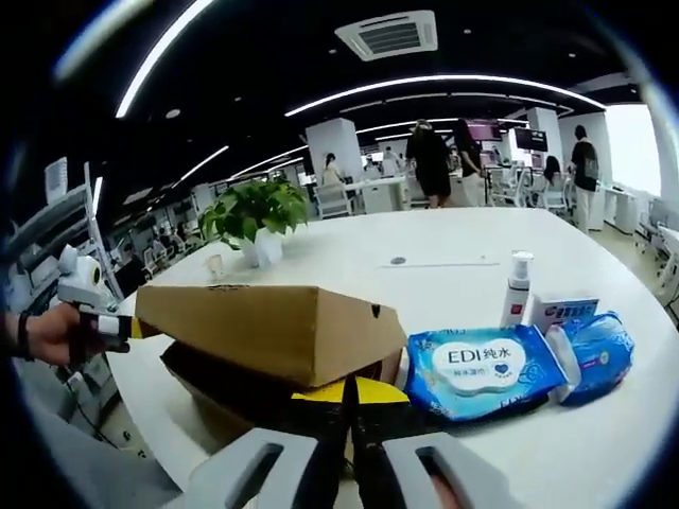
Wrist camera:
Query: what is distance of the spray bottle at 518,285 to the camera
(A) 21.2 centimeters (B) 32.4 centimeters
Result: A
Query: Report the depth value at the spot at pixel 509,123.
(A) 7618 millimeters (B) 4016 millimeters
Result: B
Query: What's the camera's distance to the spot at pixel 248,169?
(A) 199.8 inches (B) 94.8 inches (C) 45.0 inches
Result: A
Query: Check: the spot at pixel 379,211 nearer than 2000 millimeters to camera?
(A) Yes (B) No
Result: B
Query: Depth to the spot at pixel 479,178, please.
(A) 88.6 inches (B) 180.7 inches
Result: A
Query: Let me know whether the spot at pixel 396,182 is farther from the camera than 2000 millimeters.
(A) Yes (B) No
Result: A
